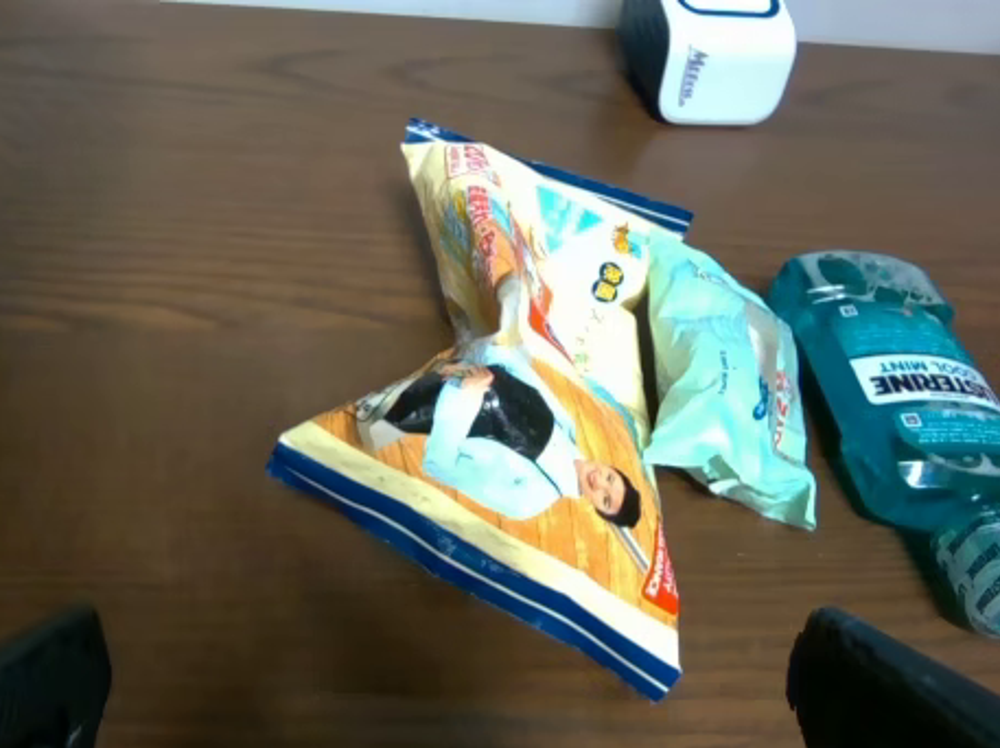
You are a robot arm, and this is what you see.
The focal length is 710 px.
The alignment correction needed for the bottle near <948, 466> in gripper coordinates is 18 centimeters right and 6 centimeters down.
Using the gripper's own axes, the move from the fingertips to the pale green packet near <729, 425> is 10 centimeters right, 4 centimeters down and 14 centimeters forward.
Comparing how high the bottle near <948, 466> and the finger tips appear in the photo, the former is higher.
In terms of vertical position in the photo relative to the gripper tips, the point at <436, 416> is further up.
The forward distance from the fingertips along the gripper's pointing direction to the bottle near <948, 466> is 14 centimeters.
